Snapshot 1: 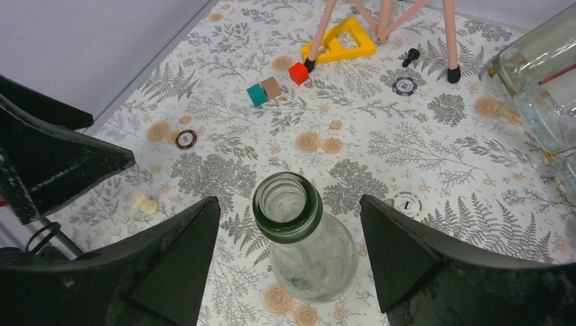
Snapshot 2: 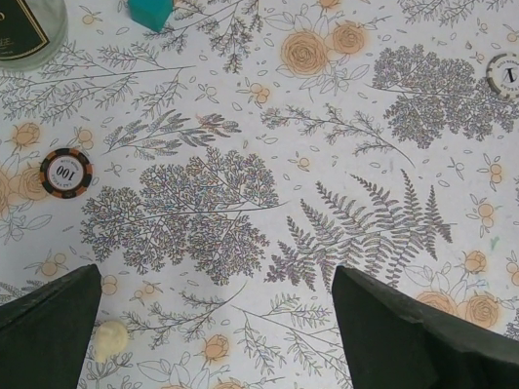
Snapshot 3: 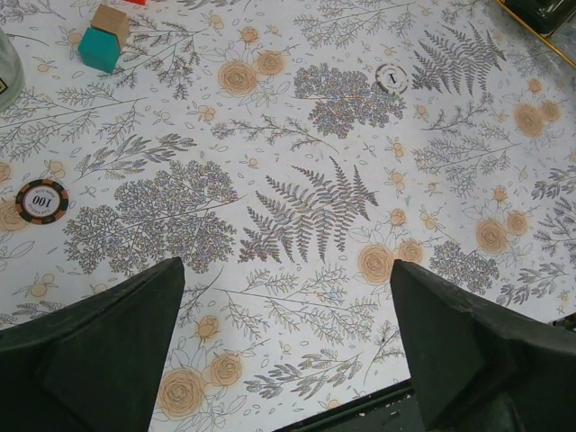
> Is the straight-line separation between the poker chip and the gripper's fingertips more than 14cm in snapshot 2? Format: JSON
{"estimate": true}
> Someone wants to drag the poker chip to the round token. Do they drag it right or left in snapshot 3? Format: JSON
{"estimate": "right"}
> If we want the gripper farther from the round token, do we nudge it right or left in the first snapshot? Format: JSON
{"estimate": "left"}
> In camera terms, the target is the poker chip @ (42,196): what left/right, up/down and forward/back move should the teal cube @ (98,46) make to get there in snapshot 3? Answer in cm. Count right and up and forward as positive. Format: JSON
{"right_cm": -3.8, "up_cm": -13.5, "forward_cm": -1.8}
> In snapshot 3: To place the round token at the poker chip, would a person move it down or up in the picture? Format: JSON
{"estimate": "down"}
